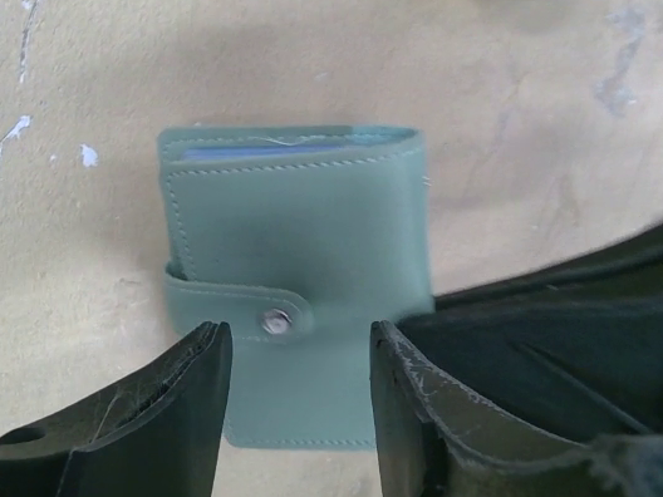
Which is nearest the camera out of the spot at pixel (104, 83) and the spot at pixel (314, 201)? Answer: the spot at pixel (314, 201)
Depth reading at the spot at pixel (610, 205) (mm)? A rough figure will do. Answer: around 320 millimeters
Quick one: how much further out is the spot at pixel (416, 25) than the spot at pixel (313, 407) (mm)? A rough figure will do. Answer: around 46 millimeters
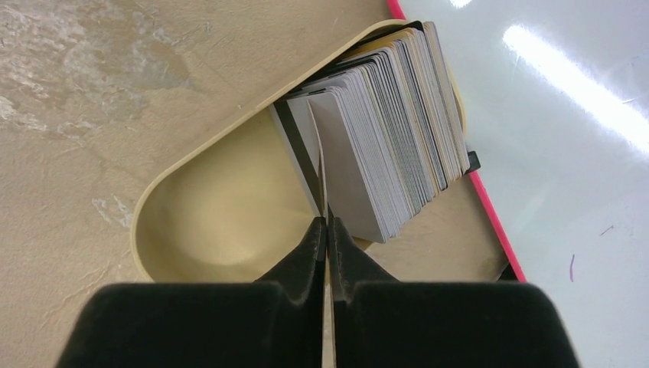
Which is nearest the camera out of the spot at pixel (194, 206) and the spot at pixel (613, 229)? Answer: the spot at pixel (194, 206)
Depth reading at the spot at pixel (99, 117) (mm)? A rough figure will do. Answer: around 157 millimeters
